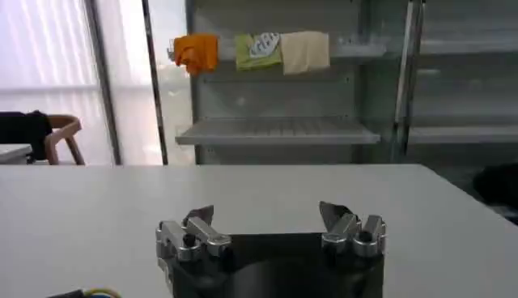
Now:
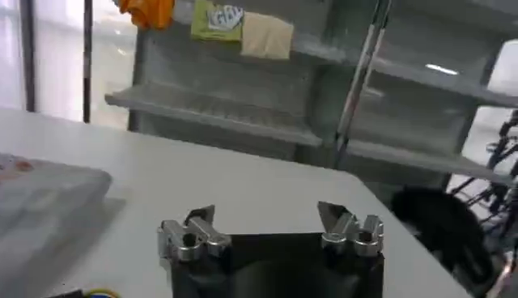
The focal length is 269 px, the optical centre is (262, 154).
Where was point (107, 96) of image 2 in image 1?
[176, 138]
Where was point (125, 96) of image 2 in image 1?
[190, 134]
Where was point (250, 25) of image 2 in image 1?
[288, 45]
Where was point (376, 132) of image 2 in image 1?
[439, 115]
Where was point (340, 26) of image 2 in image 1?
[374, 20]
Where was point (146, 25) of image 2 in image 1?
[198, 69]
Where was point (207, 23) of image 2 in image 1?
[249, 54]
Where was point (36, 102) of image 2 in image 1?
[122, 155]
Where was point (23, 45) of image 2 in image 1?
[107, 111]
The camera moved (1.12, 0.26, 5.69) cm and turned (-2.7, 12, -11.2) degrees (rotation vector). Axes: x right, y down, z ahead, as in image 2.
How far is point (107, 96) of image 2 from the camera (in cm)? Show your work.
Same point in image 1: (176, 138)
Lens distortion: small
Without the rotation = (176, 138) rotated by (2.7, -12, 11.2) degrees = (115, 99)
Disparity in x = 115 - 107 = 8 px, too small to triangulate
Estimated depth ~ 103.8 cm
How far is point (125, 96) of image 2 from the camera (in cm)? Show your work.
Same point in image 1: (190, 134)
Lens distortion: small
Without the rotation = (190, 134) rotated by (2.7, -12, 11.2) degrees = (132, 98)
Disparity in x = 132 - 125 = 7 px, too small to triangulate
Estimated depth ~ 108.2 cm
